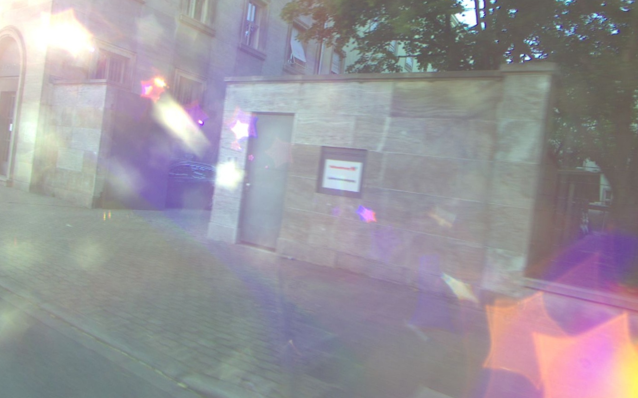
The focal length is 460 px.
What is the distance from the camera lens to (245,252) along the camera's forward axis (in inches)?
321

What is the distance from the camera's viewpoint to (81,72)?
508 inches

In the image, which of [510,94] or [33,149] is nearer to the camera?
[510,94]

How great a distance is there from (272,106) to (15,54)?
10217mm

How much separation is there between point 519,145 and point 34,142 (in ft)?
39.7

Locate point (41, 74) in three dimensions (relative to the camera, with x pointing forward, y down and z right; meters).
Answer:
(12.00, -3.34, -7.70)

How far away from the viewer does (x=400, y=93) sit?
23.4 ft

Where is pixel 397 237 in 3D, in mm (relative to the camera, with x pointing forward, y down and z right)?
(7112, 567, 1175)

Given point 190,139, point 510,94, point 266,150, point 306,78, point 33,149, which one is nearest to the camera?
point 510,94

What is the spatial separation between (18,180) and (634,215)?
14.1m

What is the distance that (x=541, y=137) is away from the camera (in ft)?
19.6

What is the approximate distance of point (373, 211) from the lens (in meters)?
7.33

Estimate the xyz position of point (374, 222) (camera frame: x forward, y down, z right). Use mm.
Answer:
(7288, 354, 866)

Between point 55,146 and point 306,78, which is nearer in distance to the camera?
point 306,78

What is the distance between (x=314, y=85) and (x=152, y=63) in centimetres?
932

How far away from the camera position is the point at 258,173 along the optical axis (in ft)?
28.2

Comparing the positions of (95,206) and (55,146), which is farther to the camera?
(55,146)

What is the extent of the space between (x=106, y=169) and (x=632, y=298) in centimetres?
1081

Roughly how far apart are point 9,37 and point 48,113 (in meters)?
3.22

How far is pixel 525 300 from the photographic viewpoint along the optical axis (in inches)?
236

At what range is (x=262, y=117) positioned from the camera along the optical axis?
8.59 metres

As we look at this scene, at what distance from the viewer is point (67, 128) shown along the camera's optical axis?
1176cm

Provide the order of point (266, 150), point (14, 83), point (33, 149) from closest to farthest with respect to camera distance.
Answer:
1. point (266, 150)
2. point (33, 149)
3. point (14, 83)
